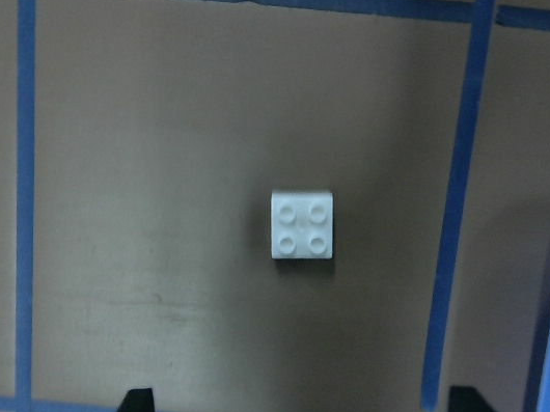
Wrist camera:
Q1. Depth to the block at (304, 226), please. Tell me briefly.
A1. Roughly 25.8 centimetres.

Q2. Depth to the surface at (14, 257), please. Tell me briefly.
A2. Roughly 27.2 centimetres.

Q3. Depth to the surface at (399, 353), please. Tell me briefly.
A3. Roughly 27.3 centimetres.

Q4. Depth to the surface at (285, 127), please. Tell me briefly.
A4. Roughly 25.9 centimetres.

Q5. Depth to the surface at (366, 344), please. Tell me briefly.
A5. Roughly 27.2 centimetres.

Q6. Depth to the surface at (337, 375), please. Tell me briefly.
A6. Roughly 27.5 centimetres.

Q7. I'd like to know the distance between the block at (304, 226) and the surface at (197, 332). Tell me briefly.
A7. Close to 8.8 centimetres.

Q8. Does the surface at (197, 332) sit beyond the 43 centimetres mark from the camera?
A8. No

